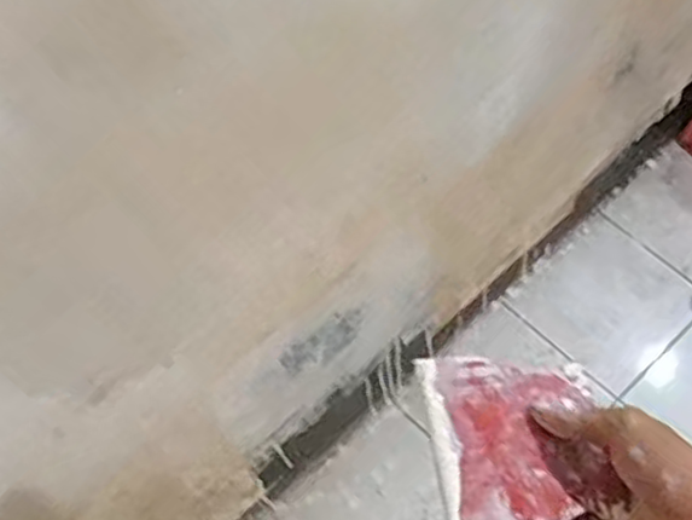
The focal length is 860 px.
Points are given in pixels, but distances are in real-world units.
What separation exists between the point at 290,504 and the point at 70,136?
907 millimetres

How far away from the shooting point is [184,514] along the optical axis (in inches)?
46.62

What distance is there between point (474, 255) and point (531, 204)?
0.523 ft

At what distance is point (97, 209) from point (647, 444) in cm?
49.0

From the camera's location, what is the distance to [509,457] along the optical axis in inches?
18.70

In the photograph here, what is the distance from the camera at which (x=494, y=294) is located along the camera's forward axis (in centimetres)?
158.5

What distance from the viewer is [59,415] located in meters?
0.869

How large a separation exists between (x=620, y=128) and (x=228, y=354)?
824mm

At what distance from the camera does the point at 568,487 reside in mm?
472

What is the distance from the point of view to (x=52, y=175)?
685 mm

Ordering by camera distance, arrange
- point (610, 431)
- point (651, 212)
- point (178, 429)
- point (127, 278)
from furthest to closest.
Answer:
point (651, 212)
point (178, 429)
point (127, 278)
point (610, 431)

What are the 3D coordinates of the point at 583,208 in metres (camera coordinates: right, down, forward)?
(0.469, -0.100, 1.657)

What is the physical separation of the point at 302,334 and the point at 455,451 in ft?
2.164

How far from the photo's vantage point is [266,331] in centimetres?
105.9

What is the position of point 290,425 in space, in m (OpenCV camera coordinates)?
(-0.079, 0.241, 1.246)

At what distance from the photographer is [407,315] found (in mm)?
1305

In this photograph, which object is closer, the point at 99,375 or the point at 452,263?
the point at 99,375

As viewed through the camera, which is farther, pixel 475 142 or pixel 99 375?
pixel 475 142

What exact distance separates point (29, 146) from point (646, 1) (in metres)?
1.027

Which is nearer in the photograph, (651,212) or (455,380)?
(455,380)

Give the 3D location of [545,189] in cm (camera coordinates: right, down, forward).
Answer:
(34.4, -12.0, 145.9)

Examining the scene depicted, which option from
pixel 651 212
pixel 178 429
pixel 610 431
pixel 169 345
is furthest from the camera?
pixel 651 212

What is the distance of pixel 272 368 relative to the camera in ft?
3.655
